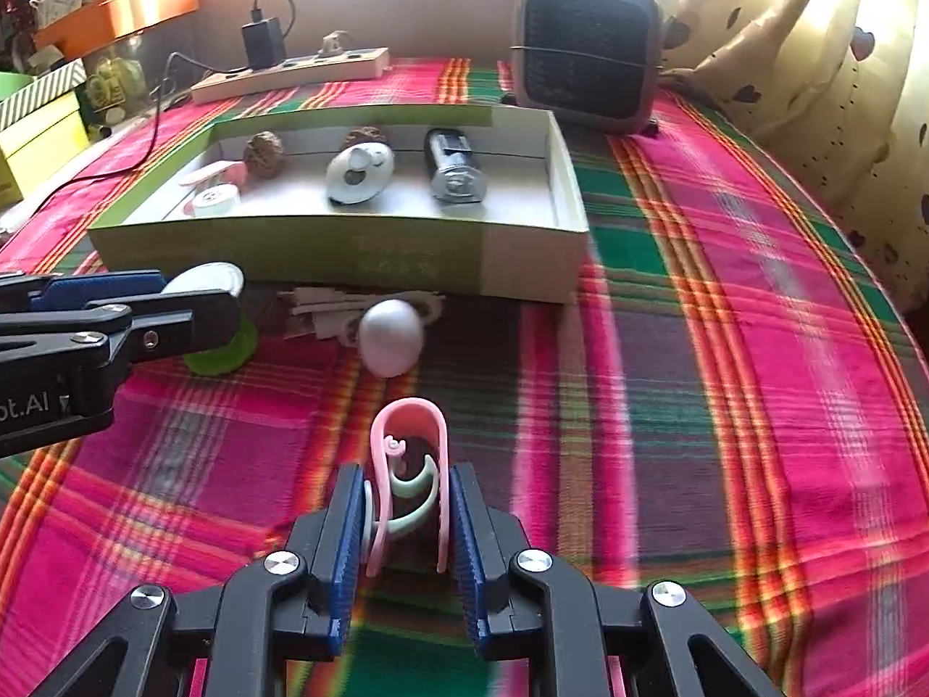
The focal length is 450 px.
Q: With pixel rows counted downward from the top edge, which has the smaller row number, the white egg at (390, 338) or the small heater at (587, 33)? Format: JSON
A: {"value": "the small heater"}
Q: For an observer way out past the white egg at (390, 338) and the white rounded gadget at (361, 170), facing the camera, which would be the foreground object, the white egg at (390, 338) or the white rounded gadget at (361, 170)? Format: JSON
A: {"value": "the white rounded gadget"}
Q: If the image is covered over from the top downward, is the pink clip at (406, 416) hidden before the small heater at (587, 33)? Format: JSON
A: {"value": "no"}
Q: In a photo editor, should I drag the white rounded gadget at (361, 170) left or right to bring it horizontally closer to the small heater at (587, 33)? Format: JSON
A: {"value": "right"}
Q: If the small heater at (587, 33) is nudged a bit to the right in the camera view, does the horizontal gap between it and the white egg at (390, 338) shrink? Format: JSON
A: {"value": "no"}
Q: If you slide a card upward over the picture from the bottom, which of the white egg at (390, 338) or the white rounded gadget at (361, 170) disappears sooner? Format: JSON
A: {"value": "the white egg"}
